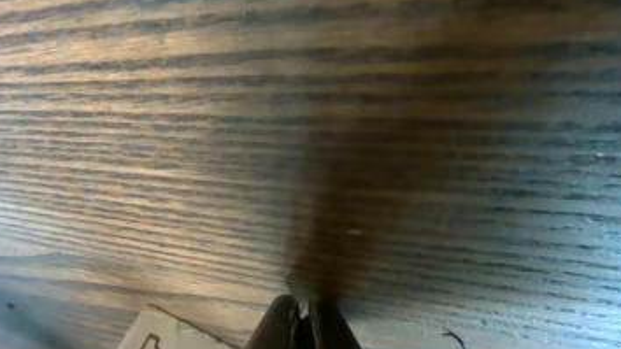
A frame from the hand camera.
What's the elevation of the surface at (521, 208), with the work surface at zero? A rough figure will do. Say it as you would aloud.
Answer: zero centimetres
